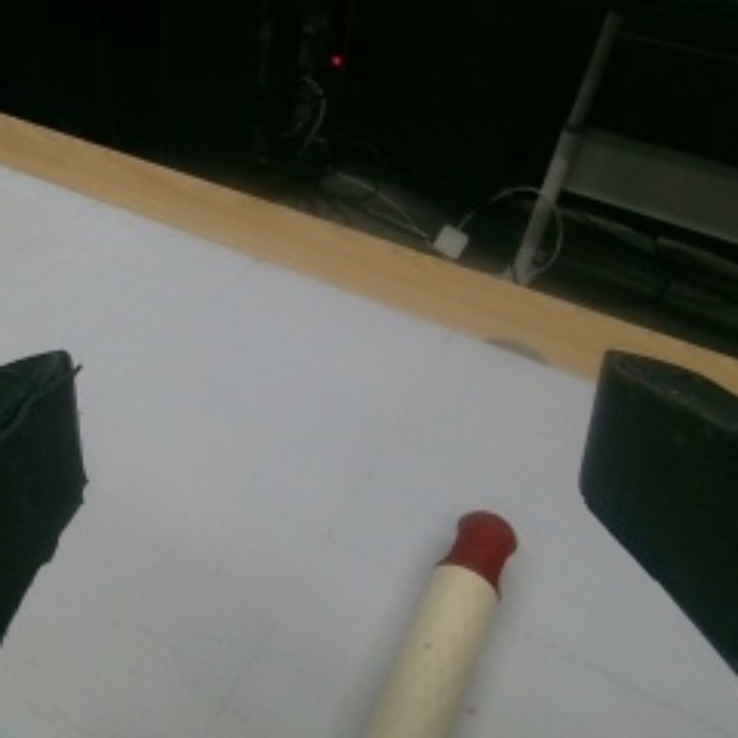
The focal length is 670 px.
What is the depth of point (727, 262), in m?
1.653
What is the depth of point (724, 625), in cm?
7.3
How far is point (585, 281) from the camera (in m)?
1.667
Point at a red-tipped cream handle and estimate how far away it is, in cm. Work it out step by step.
Position in the image: (422, 696)
Endpoints: (412, 618), (481, 644)
Apparent size = sqrt((481 - 412)^2 + (644 - 618)^2) = 74 px
True size ≈ 2.2 cm
Distance = focal length * true size / apparent size = 670 * 2.2 / 74 = 19.9 cm
